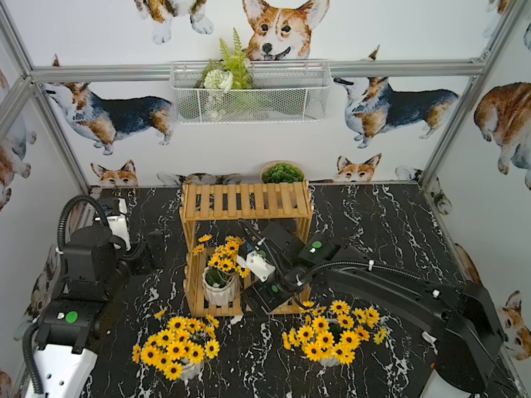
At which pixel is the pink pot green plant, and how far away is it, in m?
(277, 171), 1.112 m
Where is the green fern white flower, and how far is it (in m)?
(227, 73), 0.831 m
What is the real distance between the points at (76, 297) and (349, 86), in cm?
87.9
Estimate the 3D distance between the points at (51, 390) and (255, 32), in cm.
85.2
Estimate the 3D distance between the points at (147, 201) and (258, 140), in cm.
42.4
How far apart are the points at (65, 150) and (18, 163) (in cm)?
22.0
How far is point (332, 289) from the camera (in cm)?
57.6
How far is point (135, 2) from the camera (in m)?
0.834
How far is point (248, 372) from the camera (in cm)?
84.7
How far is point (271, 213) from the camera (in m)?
0.800
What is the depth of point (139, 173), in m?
1.239
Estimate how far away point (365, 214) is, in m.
1.165
